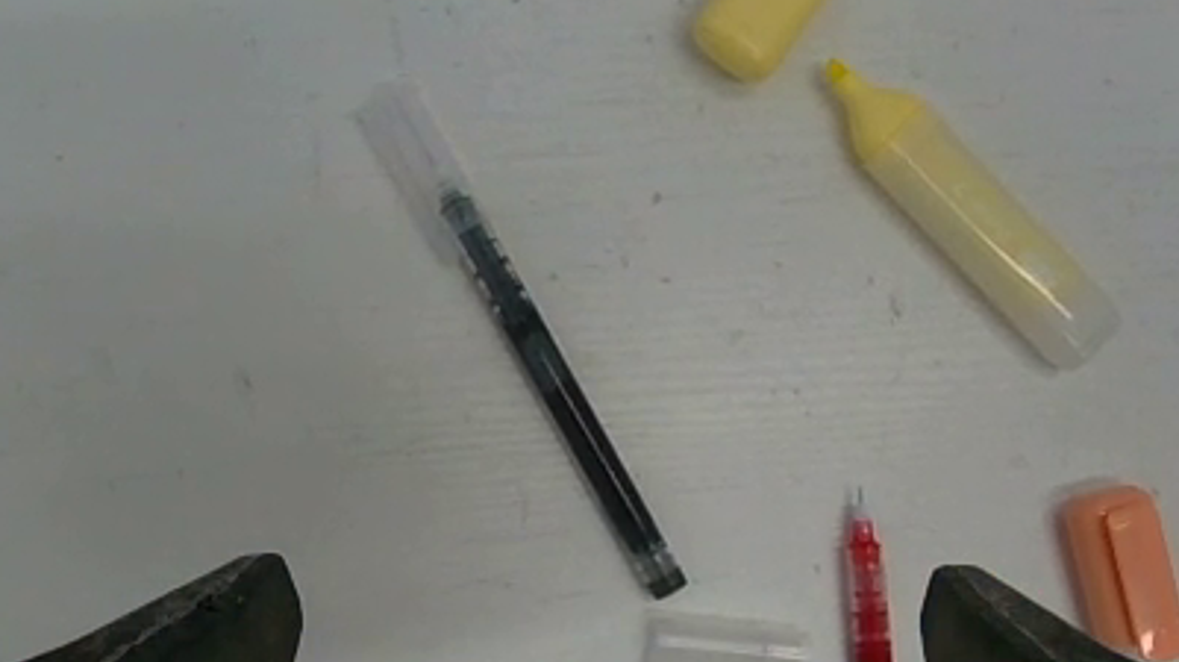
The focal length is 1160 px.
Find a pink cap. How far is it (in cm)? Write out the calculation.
Pixel: (1121, 572)
Edges: (1080, 588), (1171, 565)
Size in pixels = √((1171 - 1080)² + (588 - 565)²) = 94 px
Actual size ≈ 2.4 cm
Depth = focal length · actual size / size in pixels = 1160 · 2.4 / 94 = 29.6 cm
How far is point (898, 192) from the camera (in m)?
0.30
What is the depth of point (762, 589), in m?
0.29
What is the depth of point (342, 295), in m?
0.28
